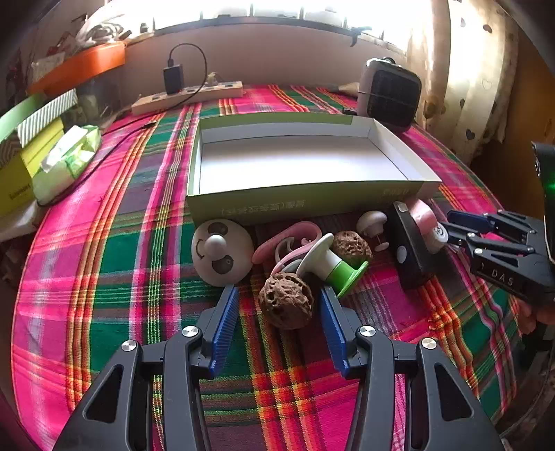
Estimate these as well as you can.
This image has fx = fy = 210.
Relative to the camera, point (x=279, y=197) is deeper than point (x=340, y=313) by 0.052 metres.
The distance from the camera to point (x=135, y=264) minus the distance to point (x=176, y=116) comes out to -0.181 metres.
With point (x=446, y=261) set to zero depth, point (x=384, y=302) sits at -0.024 metres.
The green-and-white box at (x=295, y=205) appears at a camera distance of 0.151 metres.
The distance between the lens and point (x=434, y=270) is 0.114 metres.
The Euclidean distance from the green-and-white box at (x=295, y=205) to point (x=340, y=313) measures 0.086 metres.
